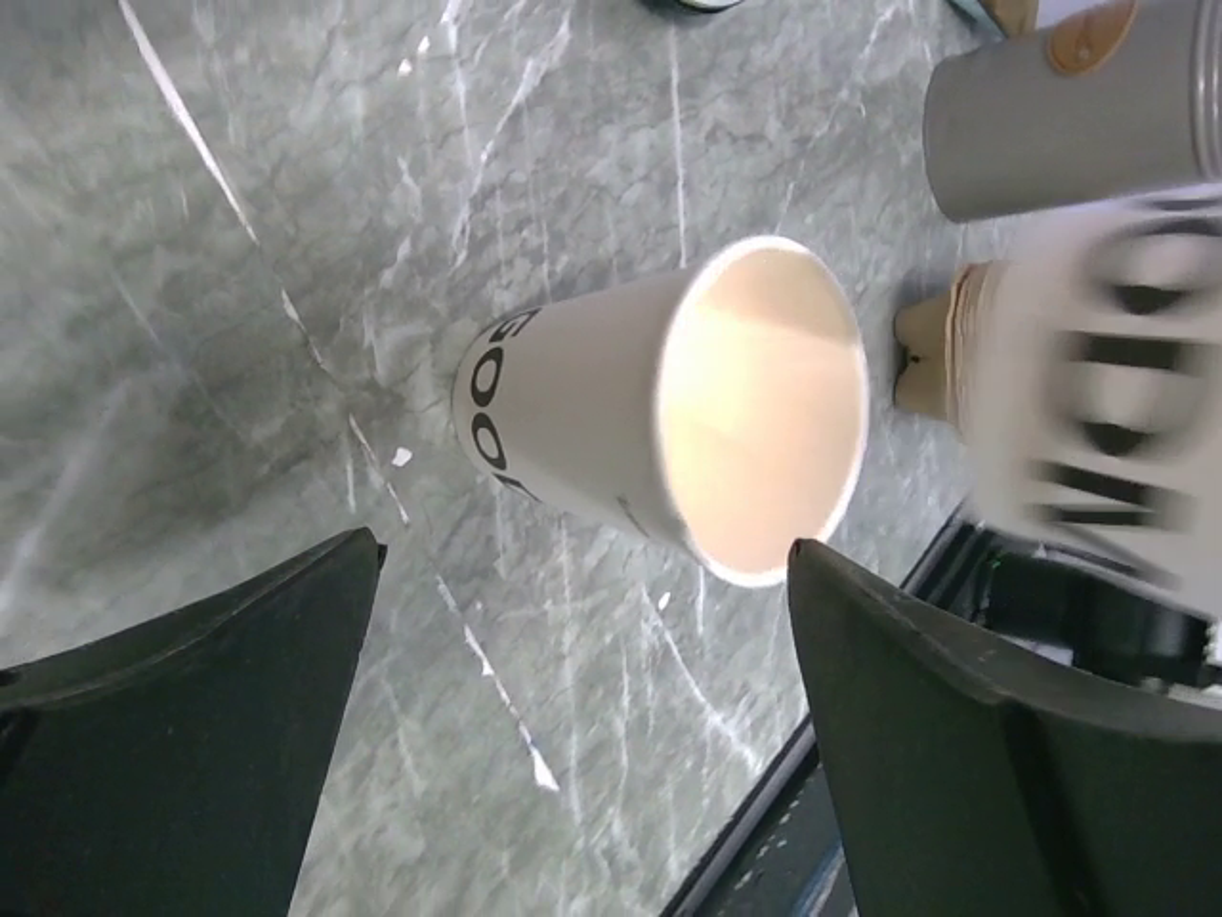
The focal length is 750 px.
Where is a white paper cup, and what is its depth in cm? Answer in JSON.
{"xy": [617, 386], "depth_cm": 17.4}
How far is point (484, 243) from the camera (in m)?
0.255
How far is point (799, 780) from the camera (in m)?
0.424
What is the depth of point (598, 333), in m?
0.188
